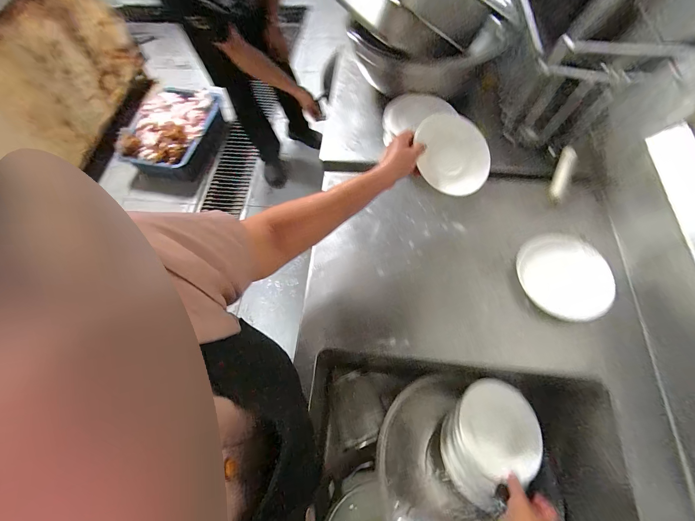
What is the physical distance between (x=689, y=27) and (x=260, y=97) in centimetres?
176.6

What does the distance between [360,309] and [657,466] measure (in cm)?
47.5

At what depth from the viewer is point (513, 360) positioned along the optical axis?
1.625 ft

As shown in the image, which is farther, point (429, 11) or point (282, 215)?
point (429, 11)

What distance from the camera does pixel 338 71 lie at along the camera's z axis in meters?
0.847

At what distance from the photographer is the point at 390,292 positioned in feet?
1.813

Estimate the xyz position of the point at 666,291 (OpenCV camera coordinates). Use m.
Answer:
(0.508, 0.050, 0.471)

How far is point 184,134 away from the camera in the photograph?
5.411 ft

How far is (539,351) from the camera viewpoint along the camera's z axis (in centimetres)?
49.1

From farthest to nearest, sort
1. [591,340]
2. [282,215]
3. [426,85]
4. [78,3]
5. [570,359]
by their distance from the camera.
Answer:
1. [78,3]
2. [426,85]
3. [591,340]
4. [570,359]
5. [282,215]

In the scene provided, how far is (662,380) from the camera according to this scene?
1.490 ft

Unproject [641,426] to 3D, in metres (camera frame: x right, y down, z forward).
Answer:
(0.445, 0.252, 0.447)

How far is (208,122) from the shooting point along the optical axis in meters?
1.752

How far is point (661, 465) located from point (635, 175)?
48.4cm

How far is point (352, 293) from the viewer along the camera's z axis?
0.550 metres

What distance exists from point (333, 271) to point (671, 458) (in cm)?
56.3

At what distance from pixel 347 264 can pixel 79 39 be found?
2.173 metres

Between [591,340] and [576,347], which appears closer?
[576,347]

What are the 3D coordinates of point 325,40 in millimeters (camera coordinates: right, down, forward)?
(-175, -1755, 2368)

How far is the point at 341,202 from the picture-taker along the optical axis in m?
0.450

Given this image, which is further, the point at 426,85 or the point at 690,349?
the point at 426,85

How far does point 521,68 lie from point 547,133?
15.0cm

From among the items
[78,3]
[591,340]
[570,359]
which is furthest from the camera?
[78,3]
